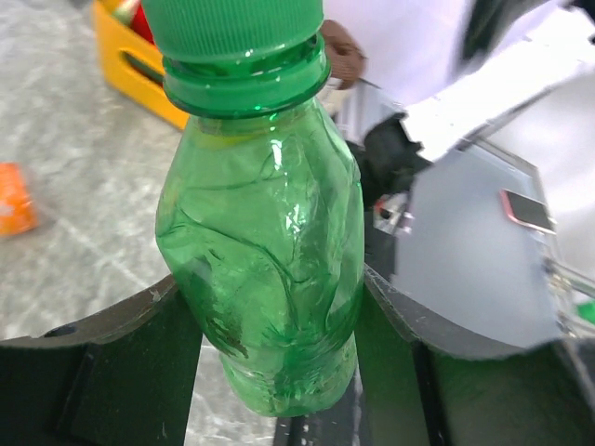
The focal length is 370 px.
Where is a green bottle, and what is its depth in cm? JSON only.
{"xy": [258, 229], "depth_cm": 8.3}
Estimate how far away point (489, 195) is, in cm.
76.1
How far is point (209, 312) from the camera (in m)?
0.10
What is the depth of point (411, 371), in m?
0.07
